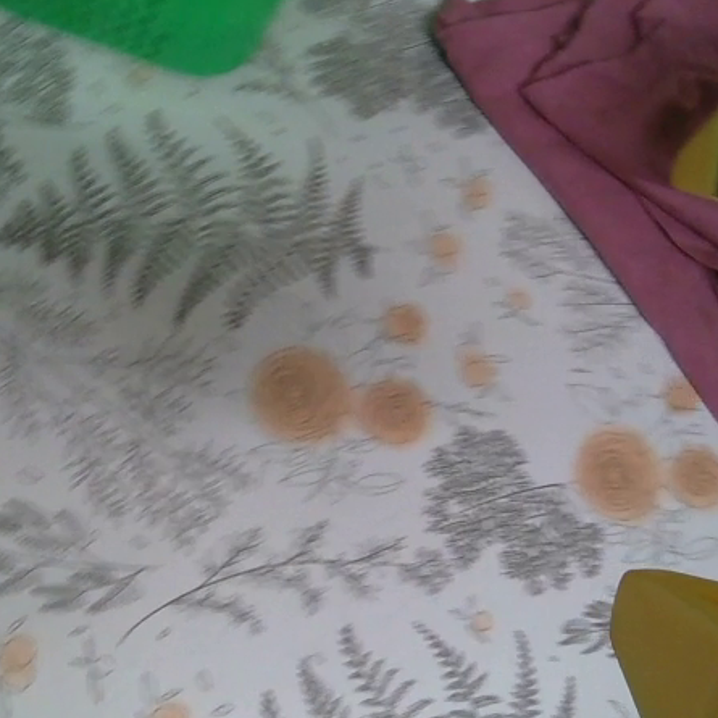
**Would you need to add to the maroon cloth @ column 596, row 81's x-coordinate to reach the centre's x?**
no

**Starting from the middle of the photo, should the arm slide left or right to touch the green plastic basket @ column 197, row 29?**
left

